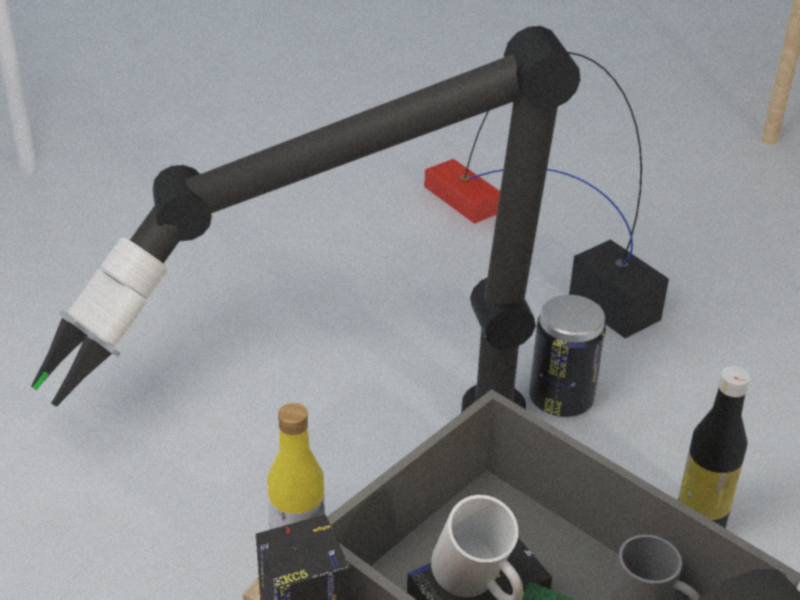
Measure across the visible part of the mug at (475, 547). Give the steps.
True size ≈ 7.8 cm
Endpoints: (435, 547), (513, 547)
Apparent size = 513 − 435 = 78 px
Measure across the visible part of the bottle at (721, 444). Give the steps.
True size ≈ 5.8 cm
Endpoints: (692, 437), (745, 451)
Apparent size = √((745 − 692)² + (451 − 437)²) = 55 px
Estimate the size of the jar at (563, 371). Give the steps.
True size ≈ 15.3 cm
Endpoints: (557, 415), (575, 296)
Apparent size = √((575 − 557)² + (415 − 296)²) = 120 px
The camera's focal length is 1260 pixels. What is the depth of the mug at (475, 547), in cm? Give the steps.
Depth = focal length × true size ÷ apparent size = 1260 × 7.8 ÷ 78 = 126.0 cm
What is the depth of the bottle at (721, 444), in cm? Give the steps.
Depth = focal length × true size ÷ apparent size = 1260 × 5.8 ÷ 55 = 132.9 cm
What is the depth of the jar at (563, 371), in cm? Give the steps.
Depth = focal length × true size ÷ apparent size = 1260 × 15.3 ÷ 120 = 160.7 cm
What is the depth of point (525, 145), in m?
1.334
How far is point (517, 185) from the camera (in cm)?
136.5
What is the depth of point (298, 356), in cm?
169.7
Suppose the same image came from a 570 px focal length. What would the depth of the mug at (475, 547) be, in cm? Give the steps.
Depth = focal length × true size ÷ apparent size = 570 × 7.8 ÷ 78 = 57.0 cm
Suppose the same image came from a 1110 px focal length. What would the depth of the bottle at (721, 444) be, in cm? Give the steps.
Depth = focal length × true size ÷ apparent size = 1110 × 5.8 ÷ 55 = 117.1 cm
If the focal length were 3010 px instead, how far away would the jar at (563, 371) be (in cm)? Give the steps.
Depth = focal length × true size ÷ apparent size = 3010 × 15.3 ÷ 120 = 383.8 cm
